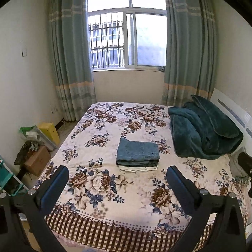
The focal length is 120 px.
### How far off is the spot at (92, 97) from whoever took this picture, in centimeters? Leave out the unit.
190.9

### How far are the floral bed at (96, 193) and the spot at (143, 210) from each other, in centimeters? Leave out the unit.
31.1

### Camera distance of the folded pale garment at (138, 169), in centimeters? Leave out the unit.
77.0

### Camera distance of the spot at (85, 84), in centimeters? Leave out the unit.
181.4

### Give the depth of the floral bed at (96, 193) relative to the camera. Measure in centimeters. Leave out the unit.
62.2

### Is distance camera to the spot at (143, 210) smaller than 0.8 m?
Yep

